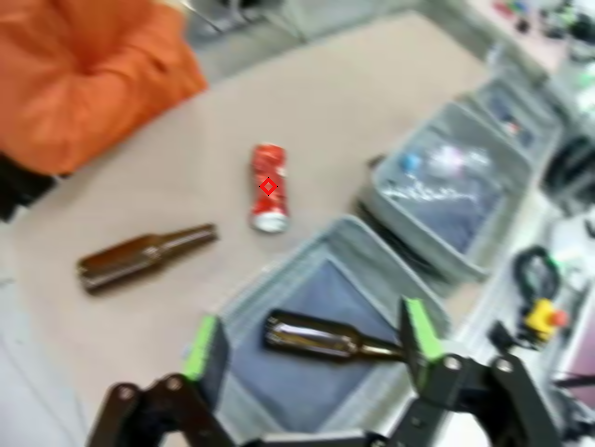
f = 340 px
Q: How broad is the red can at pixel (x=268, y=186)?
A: 4.6cm.
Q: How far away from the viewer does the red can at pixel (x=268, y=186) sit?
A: 47.1cm.
